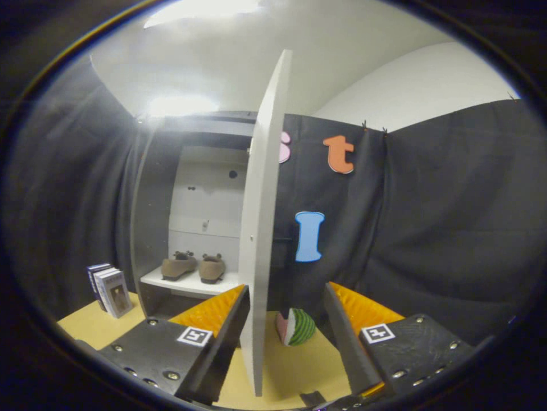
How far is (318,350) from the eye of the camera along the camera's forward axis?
507 millimetres

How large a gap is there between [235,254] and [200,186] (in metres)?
0.382

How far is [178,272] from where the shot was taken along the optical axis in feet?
1.727

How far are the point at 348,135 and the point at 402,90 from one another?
0.611 m

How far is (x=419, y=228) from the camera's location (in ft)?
2.160

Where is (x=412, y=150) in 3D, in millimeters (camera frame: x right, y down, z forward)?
(718, -342, 745)

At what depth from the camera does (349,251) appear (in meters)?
0.923

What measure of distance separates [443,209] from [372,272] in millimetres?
560

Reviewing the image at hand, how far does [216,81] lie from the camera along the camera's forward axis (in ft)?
4.898

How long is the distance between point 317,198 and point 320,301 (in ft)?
2.260

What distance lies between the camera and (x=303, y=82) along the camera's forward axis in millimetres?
1561

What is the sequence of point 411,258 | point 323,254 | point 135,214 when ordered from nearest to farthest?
point 135,214 < point 411,258 < point 323,254

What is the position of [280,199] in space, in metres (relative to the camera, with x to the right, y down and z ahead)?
(0.037, -0.037, 0.997)

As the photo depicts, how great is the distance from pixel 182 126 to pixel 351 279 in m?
1.178

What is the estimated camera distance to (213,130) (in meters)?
0.548

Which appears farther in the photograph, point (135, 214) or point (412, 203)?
point (412, 203)

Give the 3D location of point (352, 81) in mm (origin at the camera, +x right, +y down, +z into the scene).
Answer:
(750, -1438, 1344)

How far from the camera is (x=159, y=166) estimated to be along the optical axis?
1.972 feet

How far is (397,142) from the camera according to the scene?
845mm

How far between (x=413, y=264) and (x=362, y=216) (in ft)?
1.330

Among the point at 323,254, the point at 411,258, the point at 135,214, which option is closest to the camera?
the point at 135,214

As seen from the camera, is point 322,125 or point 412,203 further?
point 322,125

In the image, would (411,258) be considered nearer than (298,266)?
Yes
